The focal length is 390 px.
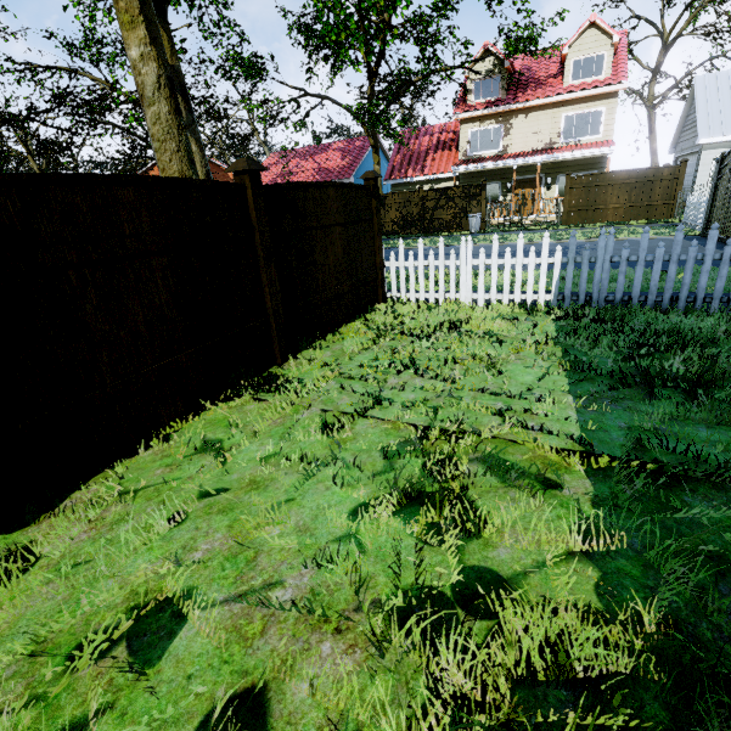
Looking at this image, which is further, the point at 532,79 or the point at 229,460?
the point at 532,79

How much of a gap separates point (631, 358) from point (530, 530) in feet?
9.64

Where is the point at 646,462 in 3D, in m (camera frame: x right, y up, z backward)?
(1.83, -0.63, -2.57)

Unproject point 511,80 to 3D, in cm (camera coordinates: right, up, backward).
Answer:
(799, 1564, -2120)

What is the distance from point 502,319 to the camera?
235 inches

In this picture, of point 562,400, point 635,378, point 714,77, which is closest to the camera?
point 562,400

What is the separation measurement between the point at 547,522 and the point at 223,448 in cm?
235

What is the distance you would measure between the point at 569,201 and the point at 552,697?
21.9m

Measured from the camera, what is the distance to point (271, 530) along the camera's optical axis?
2.26 meters

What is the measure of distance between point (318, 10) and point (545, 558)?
1756 cm

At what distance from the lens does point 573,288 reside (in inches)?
295

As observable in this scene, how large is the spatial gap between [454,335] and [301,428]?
2809 millimetres

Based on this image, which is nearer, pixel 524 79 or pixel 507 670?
pixel 507 670

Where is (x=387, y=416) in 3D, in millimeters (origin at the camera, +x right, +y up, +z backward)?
(184, -436, -3345)

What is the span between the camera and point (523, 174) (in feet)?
74.4

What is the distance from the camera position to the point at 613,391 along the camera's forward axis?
11.4ft

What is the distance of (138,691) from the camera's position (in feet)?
5.05

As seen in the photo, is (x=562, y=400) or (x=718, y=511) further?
(x=562, y=400)

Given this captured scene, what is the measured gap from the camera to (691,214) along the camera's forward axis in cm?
1504

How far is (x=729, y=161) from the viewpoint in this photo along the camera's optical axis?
39.4 ft

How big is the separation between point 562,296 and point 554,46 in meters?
20.0

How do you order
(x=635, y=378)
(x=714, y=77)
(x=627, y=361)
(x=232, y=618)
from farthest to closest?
(x=714, y=77) > (x=627, y=361) > (x=635, y=378) > (x=232, y=618)

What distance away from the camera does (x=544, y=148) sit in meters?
21.7
